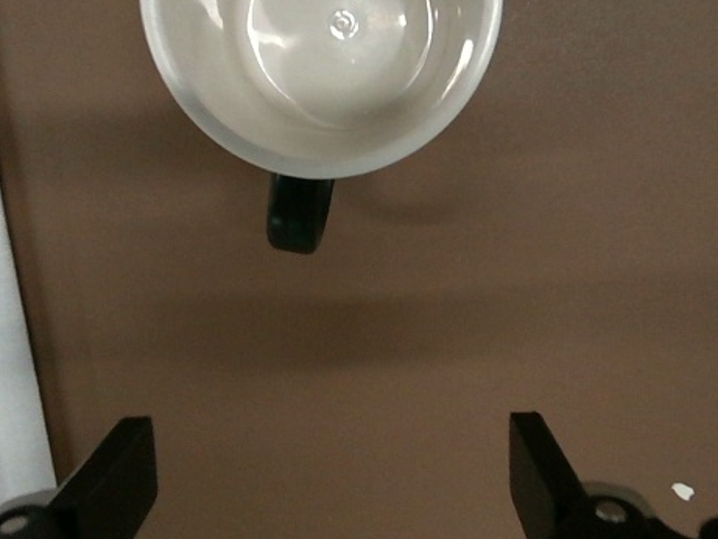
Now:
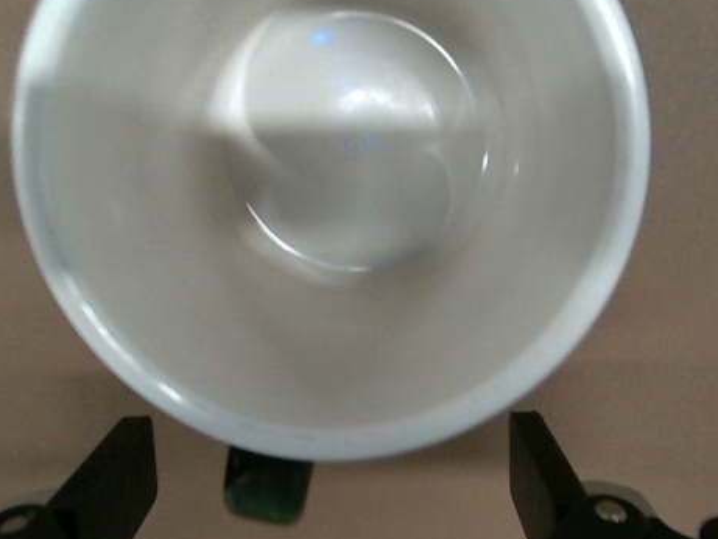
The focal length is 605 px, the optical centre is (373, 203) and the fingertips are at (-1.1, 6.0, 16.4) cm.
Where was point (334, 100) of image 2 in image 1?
out of view
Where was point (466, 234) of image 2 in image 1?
[422, 85]
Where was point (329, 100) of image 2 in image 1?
out of view
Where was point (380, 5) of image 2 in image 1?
out of view
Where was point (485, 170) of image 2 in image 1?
[435, 38]
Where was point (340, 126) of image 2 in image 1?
[329, 10]
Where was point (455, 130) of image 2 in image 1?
[413, 10]
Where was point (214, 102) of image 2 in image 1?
out of view
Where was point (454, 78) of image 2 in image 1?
out of view
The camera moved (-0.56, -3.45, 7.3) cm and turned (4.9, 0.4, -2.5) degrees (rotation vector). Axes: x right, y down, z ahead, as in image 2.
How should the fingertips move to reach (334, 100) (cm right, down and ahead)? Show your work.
In image 1: out of view, so can't triangulate
Depth by eye ≈ 16.7 cm
Right of the camera = (x - centre x) * depth / focal length = (334 - 373) * 16.7 / 605 = -1.1 cm
Down from the camera = (y - centre y) * depth / focal length = (100 - 203) * 16.7 / 605 = -2.8 cm
Offset = (right, down, depth) - fingertips = (-1.1, -2.8, 16.7) - (-1.1, 6.0, 16.4) = (0.0, -8.8, 0.3) cm
Between the fingers? no
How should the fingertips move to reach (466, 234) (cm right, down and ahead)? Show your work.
In image 1: (422, 85)
Lens distortion: small
Corrected for the turn = (422, 85) rotated by (-4.9, -0.4, 2.5) degrees = (421, 140)
Shift in y = 140 - 234 = -94 px
Pixels from centre = 140 - 203 = -63 px
Depth = (focal length * move down - pixels from centre * move ahead) / shift = (605 * (-3.45) - (-63) * 7.3) / (-94) = (-2087.25 - (-459.9)) / (-94) = -1627.35 / (-94) = 17.3 cm
Right of the camera = (x - centre x) * depth / focal length = (466 - 373) * 17.3 / 605 = 2.7 cm
Down from the camera = (y - centre y) * depth / focal length = (234 - 203) * 17.3 / 605 = 0.9 cm
Offset = (right, down, depth) - fingertips = (2.7, 0.9, 17.3) - (-1.1, 6.0, 16.4) = (3.8, -5.1, 0.9) cm
Between the fingers? no
